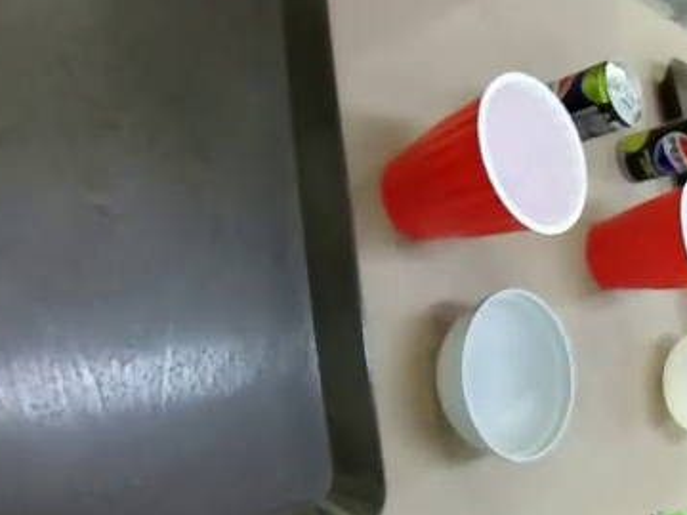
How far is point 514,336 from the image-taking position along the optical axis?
1.543ft

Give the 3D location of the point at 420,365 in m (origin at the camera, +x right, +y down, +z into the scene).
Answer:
(0.050, 0.070, 0.443)

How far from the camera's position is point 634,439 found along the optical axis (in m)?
0.586

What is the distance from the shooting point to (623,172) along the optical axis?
2.135 feet

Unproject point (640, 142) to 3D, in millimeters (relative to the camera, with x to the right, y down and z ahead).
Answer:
(289, -116, 631)

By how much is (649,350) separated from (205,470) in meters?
0.468

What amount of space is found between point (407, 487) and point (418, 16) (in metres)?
0.339

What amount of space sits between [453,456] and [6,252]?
305mm

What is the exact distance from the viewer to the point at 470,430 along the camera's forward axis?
0.406 metres

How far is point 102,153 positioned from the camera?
0.338 metres

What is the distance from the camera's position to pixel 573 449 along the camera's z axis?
525mm

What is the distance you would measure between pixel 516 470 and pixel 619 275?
0.653 feet

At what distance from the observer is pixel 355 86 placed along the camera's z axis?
0.451 meters

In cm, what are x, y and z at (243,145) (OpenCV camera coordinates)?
(-5.8, -6.4, 39.0)

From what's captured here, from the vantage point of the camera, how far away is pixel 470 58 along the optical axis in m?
0.530

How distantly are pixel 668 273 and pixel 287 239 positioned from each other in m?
0.319

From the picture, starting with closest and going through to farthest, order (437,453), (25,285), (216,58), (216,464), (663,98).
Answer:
(25,285)
(216,464)
(216,58)
(437,453)
(663,98)

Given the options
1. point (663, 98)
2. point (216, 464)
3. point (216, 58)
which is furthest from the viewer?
point (663, 98)

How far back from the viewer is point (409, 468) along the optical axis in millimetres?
421

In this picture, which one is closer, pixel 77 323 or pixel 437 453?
pixel 77 323

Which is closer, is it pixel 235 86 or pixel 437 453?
pixel 235 86

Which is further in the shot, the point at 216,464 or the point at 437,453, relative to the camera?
the point at 437,453

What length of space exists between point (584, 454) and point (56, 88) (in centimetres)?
47.6
